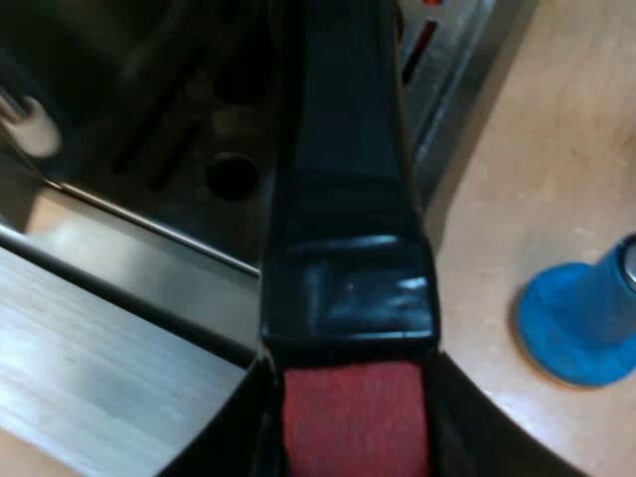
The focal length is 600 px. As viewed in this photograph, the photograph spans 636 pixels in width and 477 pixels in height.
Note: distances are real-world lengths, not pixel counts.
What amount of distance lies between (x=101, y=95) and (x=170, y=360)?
103 millimetres

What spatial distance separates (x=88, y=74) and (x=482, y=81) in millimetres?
146

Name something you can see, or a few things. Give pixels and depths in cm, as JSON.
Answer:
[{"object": "slotted drip tray", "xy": [199, 149], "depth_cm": 22.1}, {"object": "handle", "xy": [343, 179], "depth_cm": 9.4}, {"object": "blue tamper", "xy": [581, 323], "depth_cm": 22.1}, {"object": "wooden table", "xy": [537, 149], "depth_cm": 28.6}]

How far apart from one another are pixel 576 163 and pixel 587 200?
0.020m

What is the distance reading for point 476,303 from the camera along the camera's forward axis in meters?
0.256

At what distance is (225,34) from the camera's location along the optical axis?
0.796 feet

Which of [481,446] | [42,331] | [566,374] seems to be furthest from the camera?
[566,374]

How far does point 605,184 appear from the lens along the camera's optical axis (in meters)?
0.278

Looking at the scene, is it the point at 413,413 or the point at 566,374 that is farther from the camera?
the point at 566,374

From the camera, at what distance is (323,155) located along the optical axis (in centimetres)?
9.6

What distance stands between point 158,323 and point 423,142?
11.5 cm

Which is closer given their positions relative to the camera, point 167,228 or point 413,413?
point 413,413

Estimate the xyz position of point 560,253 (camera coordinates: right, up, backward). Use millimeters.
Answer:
(103, 0, -265)

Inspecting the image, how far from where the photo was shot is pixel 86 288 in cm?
20.8

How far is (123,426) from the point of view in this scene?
0.618ft

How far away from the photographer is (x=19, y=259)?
0.210m

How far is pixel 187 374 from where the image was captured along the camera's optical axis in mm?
194

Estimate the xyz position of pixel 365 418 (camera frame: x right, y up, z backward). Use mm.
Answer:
(5, -22, -80)
